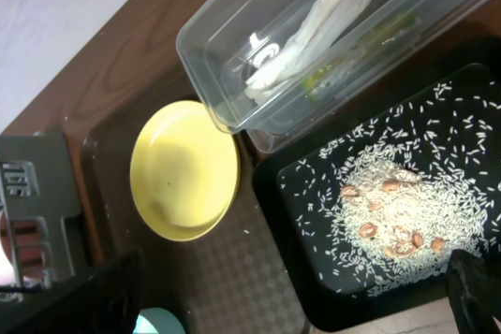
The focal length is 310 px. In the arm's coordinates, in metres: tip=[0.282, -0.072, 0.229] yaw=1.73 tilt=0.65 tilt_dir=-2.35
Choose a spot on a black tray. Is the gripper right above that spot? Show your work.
Black tray: pixel (485, 62)
Spot straight below the gripper: (387, 217)
Offset right in the picture ~ 0.090 m
Offset up in the picture ~ 0.145 m
Picture right, in the arm's axes = (cos(yaw), sin(yaw)) = (cos(1.73), sin(1.73)) = (-0.159, 0.987)
Picture up, in the arm's axes = (-sin(yaw), cos(yaw)) = (-0.987, -0.159)
Move = offset right * picture right + offset up * picture up = 0.090 * (-0.159, 0.987) + 0.145 * (-0.987, -0.159) = (-0.157, 0.066) m
New position = tip + move = (0.282, -0.072) + (-0.157, 0.066) = (0.125, -0.006) m
Distance to move = sqrt((-0.157)**2 + 0.066**2) = 0.170 m
Lined up (within 0.02 m)? 0.170 >= 0.02, so no
